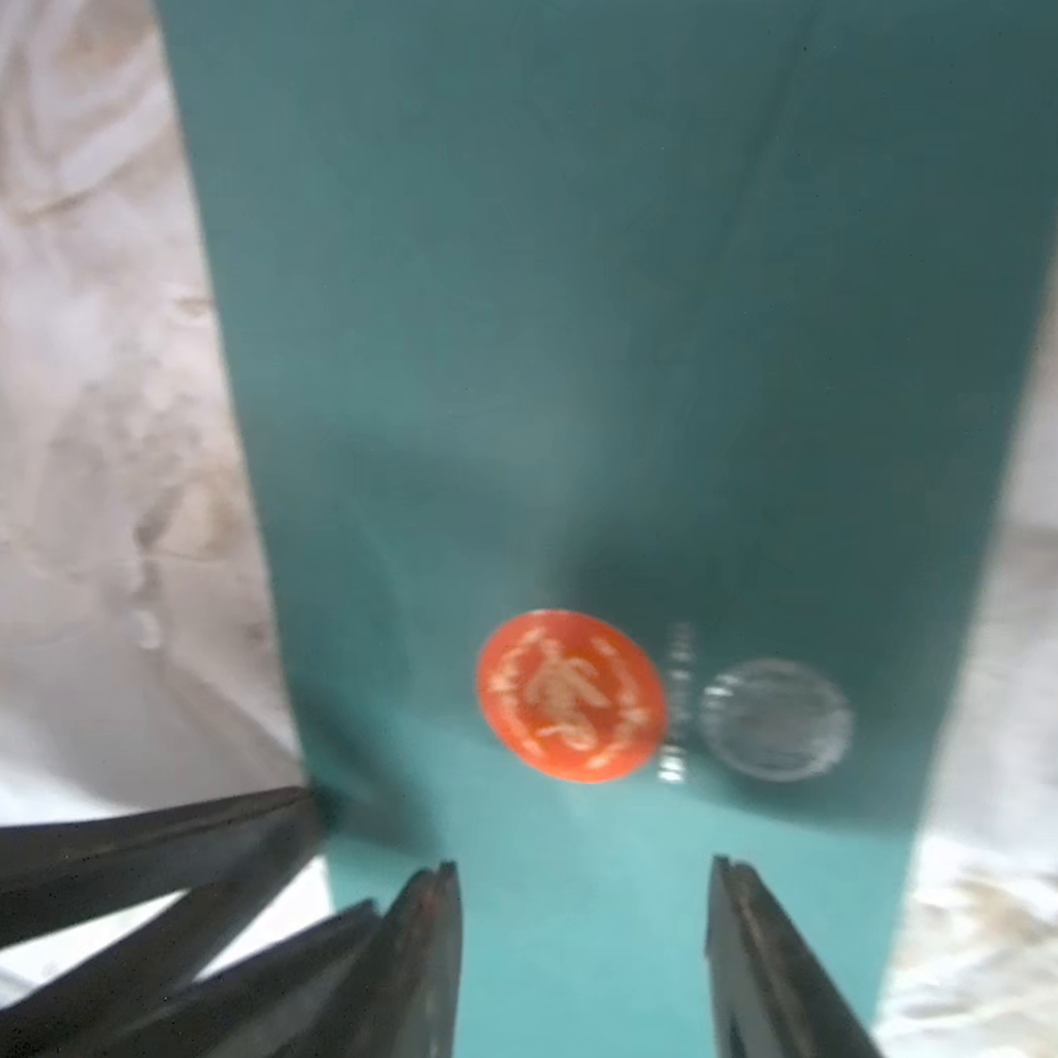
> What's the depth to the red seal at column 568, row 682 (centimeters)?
11.0 cm
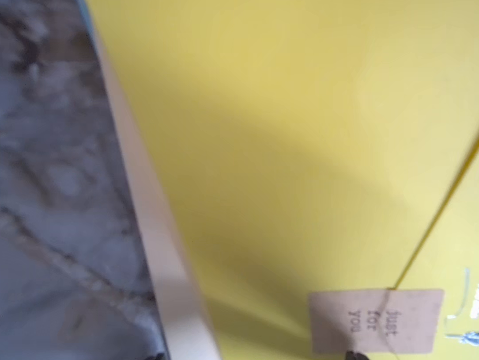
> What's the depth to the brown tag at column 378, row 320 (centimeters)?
10.3 cm
